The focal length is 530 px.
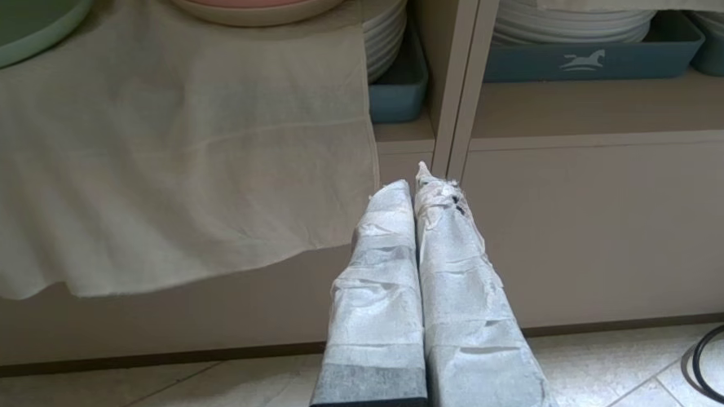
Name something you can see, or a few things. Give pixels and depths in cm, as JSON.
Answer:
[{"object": "side shelf", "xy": [660, 103], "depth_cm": 51.6}, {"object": "upright post", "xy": [456, 50], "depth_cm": 40.7}]

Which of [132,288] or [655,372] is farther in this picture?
[655,372]

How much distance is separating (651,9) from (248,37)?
0.37 m

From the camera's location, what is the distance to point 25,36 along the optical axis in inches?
17.75

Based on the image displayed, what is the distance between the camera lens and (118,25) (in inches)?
18.43

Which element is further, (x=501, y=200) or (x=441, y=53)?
(x=501, y=200)

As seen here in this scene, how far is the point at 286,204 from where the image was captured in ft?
1.60

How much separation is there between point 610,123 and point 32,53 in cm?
50.7

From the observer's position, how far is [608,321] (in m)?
0.74

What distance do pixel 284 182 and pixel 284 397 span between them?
37.6 cm

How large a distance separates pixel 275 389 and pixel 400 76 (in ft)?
1.55

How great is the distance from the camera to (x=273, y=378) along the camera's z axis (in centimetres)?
73.6

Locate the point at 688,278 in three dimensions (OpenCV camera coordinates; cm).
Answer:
(42.9, 9.9, 67.9)

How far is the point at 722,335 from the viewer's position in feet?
2.54

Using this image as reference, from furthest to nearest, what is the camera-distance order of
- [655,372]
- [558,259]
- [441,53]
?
1. [655,372]
2. [558,259]
3. [441,53]

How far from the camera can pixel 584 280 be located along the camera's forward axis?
660 millimetres

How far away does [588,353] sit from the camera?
2.472 feet

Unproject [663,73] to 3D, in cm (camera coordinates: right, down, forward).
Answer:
(31.0, -13.3, 54.0)
